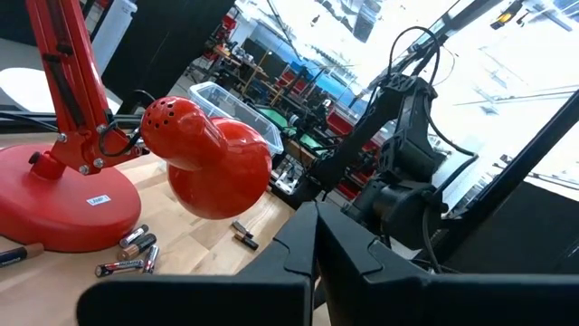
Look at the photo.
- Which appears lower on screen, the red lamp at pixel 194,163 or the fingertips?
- the fingertips
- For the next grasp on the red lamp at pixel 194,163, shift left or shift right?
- left
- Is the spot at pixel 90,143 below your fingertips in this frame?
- no
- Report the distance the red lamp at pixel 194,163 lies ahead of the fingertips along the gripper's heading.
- 5.9 in
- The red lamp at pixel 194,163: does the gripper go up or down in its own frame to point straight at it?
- down
